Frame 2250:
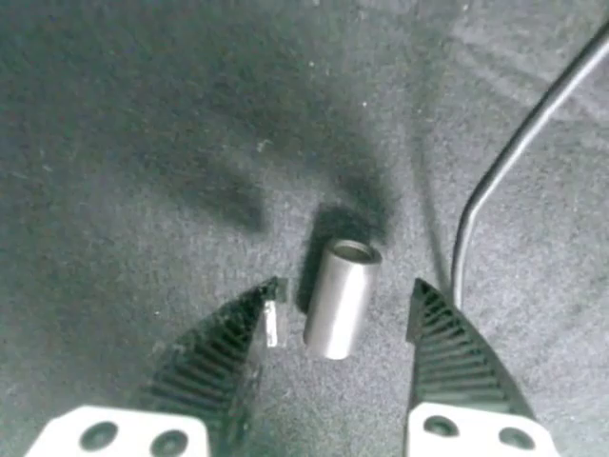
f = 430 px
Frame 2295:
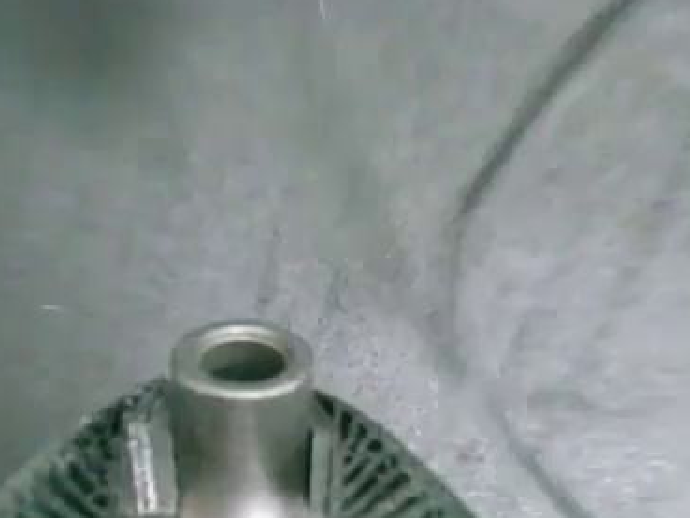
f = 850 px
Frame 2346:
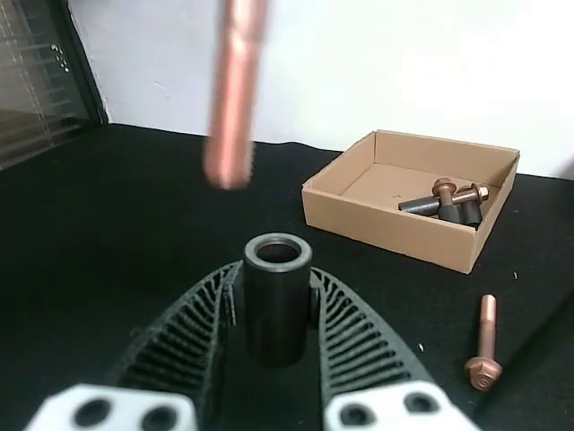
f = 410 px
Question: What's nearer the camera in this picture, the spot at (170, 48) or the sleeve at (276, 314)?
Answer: sleeve at (276, 314)

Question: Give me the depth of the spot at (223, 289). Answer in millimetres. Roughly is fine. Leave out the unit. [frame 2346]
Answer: 115

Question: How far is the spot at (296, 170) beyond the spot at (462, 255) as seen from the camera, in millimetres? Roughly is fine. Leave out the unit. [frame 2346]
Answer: 191

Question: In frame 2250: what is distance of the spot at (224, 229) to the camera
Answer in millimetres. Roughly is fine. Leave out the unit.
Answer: 183

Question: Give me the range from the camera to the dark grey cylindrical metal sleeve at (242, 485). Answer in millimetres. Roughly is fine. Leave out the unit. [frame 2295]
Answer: 116

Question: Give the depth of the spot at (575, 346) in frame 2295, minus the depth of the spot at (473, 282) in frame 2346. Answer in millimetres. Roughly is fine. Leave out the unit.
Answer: -71

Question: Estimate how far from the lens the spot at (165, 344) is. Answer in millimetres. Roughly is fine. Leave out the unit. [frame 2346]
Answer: 91

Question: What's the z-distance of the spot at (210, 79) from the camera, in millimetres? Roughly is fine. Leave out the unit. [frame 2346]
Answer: 569

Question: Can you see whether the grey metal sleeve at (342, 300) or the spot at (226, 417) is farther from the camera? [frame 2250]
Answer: grey metal sleeve at (342, 300)

